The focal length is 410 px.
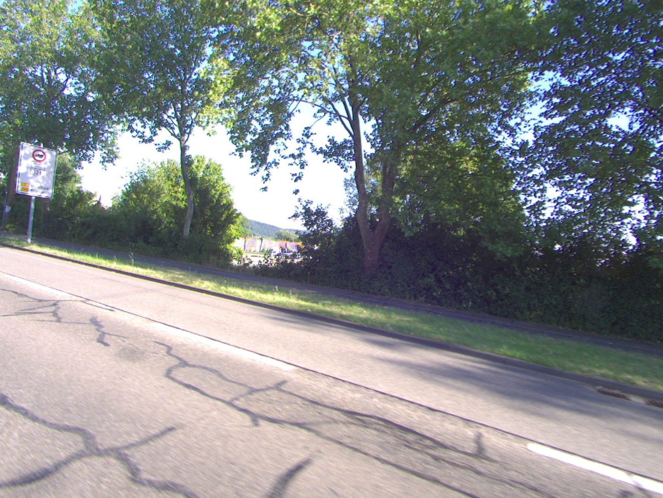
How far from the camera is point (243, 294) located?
38.4 ft

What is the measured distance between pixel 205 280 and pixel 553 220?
12.0 m

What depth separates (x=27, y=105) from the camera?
25081 millimetres

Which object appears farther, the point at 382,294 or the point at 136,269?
the point at 382,294

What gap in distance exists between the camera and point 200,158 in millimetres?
52949

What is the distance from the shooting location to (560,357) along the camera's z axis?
26.4 feet

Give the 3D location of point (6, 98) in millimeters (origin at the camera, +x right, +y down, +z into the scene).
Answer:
(-19441, -8677, 25942)

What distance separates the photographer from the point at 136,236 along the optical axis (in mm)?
25873

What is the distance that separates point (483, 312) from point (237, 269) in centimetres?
1229

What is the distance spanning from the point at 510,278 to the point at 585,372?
8920mm

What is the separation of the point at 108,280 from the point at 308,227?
977 cm

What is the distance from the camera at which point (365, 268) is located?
18.3 m

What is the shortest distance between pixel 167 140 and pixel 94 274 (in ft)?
39.8

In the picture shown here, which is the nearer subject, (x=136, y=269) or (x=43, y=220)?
(x=136, y=269)

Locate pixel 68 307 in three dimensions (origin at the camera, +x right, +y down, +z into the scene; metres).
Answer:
(-4.81, 1.04, 7.77)

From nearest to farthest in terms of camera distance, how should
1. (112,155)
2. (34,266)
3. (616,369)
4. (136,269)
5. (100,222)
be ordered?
(616,369) → (34,266) → (136,269) → (100,222) → (112,155)

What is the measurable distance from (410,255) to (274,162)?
7216 millimetres

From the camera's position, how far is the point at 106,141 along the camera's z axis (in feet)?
111

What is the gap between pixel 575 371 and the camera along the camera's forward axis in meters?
7.05

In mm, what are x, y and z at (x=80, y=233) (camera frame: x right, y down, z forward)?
(-16185, -975, 27516)

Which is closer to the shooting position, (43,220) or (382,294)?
(382,294)

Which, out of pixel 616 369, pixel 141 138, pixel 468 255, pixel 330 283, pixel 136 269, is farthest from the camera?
pixel 141 138

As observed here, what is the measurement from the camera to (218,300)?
11077 mm
